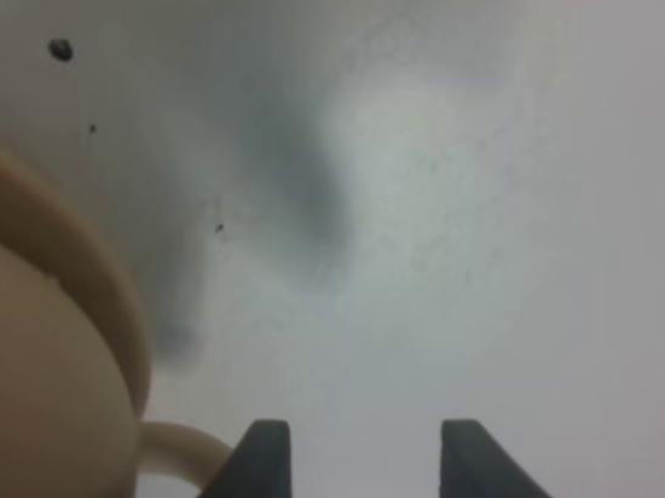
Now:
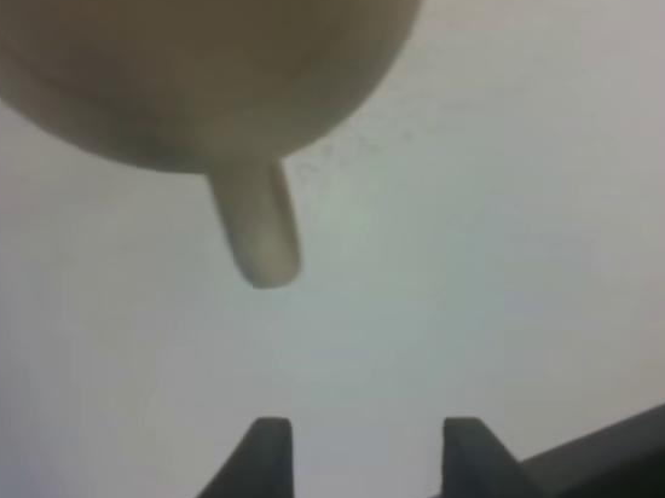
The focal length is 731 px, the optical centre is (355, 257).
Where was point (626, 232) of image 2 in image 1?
[620, 387]
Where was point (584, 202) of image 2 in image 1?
[553, 384]
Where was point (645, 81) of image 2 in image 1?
[556, 261]
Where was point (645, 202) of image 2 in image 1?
[625, 354]
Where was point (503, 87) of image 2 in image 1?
[395, 342]
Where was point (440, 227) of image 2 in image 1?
[405, 468]
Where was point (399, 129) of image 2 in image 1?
[308, 417]
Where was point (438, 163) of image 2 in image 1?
[367, 424]
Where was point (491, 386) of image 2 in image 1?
out of view
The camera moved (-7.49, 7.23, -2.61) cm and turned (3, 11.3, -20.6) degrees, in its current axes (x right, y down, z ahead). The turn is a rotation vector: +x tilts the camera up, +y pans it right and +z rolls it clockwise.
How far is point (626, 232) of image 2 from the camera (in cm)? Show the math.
Same point in image 1: (620, 387)
Lens distortion: small
Corrected for the turn = (620, 387) rotated by (-3, -11.3, 20.6) degrees = (405, 477)
Shift in y = 477 - 232 = 245 px
Pixels from centre = 477 - 257 = 220 px
Depth = (focal length × move down - pixels from centre × move ahead) / shift = (731 × 7.23 - 220 × (-2.61)) / 245 = (5285.13 - (-574.2)) / 245 = 5859.33 / 245 = 23.9 cm
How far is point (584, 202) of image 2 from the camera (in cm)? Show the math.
Same point in image 1: (553, 384)
Lens distortion: small
Corrected for the turn = (553, 384) rotated by (-3, -11.3, 20.6) degrees = (346, 455)
Shift in y = 455 - 202 = 253 px
Pixels from centre = 455 - 257 = 198 px
Depth = (focal length × move down - pixels from centre × move ahead) / shift = (731 × 7.23 - 198 × (-2.61)) / 253 = (5285.13 - (-516.78)) / 253 = 5801.91 / 253 = 22.9 cm
